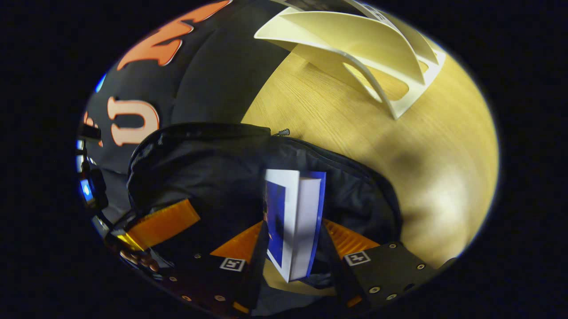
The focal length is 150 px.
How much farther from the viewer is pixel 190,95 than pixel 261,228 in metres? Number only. 0.24
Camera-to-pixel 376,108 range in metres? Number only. 0.16
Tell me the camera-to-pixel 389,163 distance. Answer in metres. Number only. 0.15
